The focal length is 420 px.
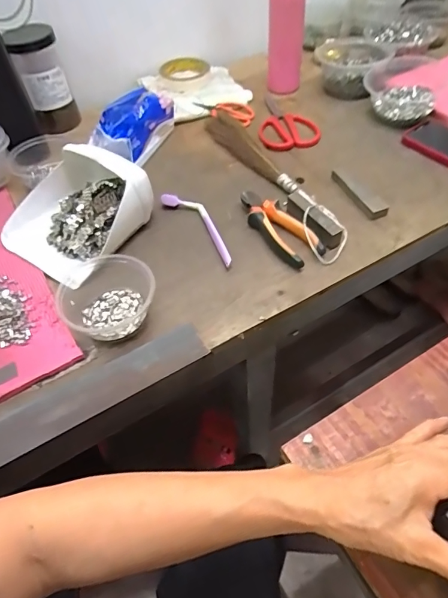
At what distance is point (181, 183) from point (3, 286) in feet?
0.975

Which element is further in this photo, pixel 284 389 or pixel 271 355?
pixel 284 389

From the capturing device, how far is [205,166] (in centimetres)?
67.0

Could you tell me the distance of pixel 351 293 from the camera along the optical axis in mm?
555

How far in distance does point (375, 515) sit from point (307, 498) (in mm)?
44

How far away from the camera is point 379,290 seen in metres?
1.300

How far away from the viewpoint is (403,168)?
0.640 m

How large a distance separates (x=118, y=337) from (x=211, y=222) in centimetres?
21.9

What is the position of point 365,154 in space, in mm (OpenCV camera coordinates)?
(227, -233, 669)

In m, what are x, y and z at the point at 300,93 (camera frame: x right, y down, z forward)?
(0.148, -0.396, 0.801)

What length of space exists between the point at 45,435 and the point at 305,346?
95.9cm

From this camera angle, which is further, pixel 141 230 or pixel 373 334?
pixel 373 334

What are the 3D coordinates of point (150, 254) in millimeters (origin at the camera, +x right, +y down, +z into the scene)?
(-102, -61, 571)

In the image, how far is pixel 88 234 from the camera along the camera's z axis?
55.8cm

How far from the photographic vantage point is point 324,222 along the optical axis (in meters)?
0.541

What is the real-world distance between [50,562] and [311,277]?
1.276ft

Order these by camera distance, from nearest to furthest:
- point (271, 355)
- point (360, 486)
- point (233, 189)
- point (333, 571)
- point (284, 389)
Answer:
point (360, 486) < point (271, 355) < point (233, 189) < point (333, 571) < point (284, 389)

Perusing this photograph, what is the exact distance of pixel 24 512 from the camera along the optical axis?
290mm

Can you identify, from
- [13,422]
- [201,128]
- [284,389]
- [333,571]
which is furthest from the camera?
[284,389]

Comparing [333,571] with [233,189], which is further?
[333,571]

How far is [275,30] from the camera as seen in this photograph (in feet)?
2.406

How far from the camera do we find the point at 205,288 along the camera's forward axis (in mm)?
517

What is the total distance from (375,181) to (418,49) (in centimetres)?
36.7
